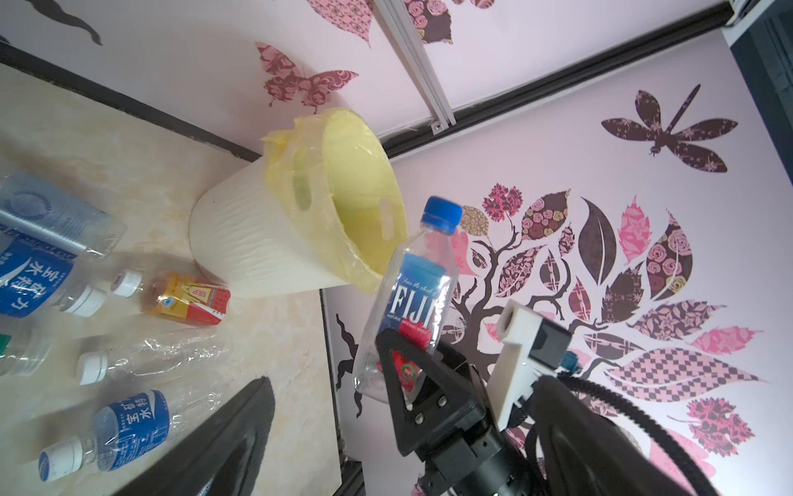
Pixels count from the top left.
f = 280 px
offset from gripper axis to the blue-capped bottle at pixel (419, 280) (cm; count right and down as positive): 2, 4
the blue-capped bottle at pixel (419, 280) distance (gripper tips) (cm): 12
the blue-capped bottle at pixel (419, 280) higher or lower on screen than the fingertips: higher
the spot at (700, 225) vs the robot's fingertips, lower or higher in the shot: higher
